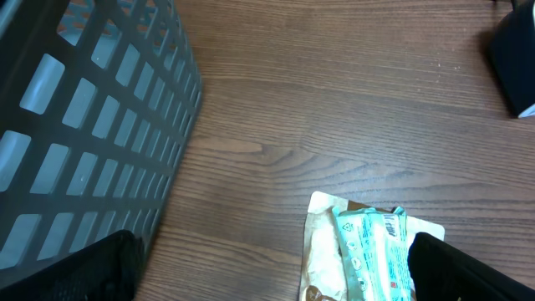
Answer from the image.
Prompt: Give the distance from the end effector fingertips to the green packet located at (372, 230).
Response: Looks like 22.4 centimeters.

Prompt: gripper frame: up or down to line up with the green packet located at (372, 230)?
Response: It's down.

